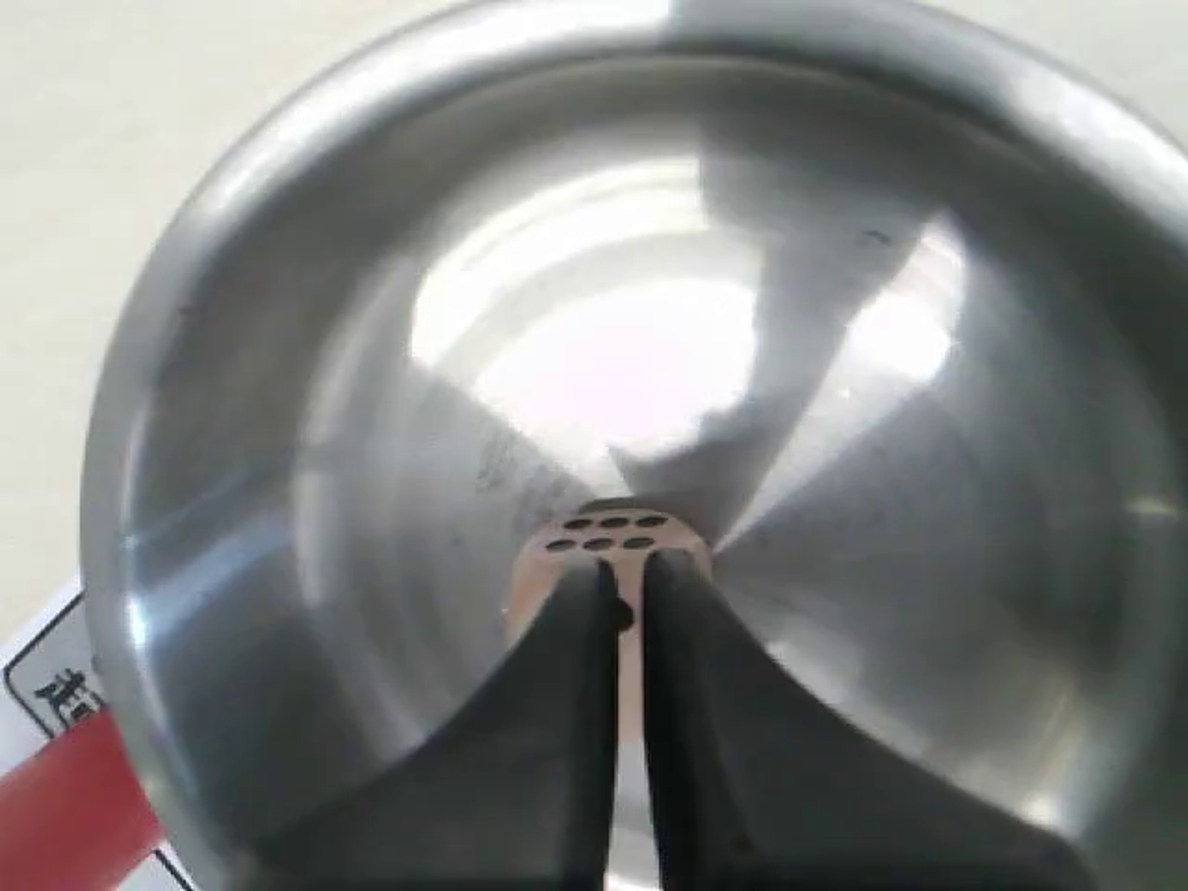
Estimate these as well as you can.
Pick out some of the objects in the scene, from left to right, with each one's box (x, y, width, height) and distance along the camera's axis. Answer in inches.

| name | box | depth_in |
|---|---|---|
| red object | [0, 713, 161, 178] | 7.2 |
| stainless steel bowl | [82, 0, 1106, 891] | 5.7 |

